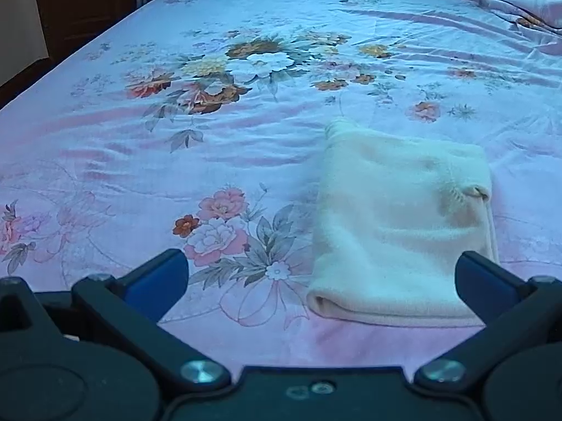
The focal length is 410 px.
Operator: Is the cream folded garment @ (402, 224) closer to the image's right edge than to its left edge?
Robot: yes
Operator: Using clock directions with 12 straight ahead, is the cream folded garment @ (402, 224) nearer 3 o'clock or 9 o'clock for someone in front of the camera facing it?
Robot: 9 o'clock
